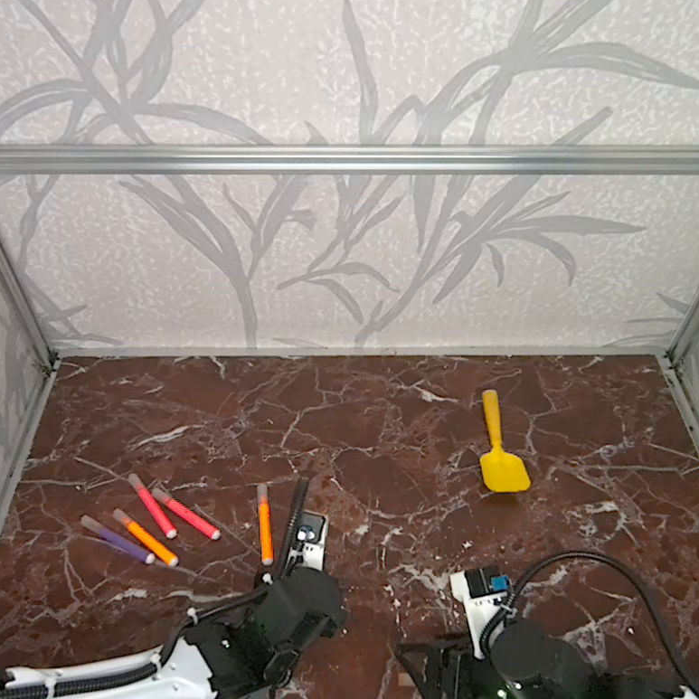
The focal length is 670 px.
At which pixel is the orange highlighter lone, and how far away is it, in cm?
(169, 557), 96.5 cm
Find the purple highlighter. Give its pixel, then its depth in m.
(90, 524), 1.001 m
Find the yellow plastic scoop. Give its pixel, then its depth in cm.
(503, 471), 106.0 cm
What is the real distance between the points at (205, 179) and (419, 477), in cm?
57.0
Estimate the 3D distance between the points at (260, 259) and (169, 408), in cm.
30.0
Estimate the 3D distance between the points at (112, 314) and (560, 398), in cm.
81.7
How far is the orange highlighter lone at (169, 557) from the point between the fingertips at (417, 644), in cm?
38.6
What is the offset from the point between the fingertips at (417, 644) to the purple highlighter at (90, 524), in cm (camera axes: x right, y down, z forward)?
-46.4, -10.5, 21.4
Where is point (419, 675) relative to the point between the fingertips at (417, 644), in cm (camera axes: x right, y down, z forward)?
-0.5, 1.3, -5.8
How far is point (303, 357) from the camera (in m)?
1.242
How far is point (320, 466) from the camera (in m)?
1.080
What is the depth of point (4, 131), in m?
0.950
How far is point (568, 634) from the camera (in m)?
0.907
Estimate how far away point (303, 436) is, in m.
1.121
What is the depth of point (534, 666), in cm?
58.4
